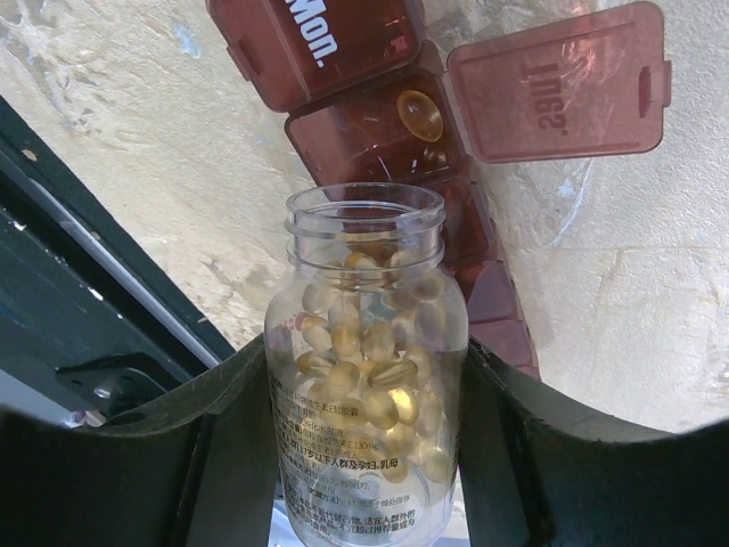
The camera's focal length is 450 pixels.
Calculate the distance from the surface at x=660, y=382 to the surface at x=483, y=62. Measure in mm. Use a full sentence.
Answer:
From the surface at x=660, y=382 to the surface at x=483, y=62 it is 178 millimeters.
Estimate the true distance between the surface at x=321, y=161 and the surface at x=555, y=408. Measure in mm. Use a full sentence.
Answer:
The surface at x=321, y=161 and the surface at x=555, y=408 sit about 77 millimeters from each other.
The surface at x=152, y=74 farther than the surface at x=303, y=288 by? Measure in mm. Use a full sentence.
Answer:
The surface at x=152, y=74 sits deeper in the scene than the surface at x=303, y=288, by 26 millimeters.
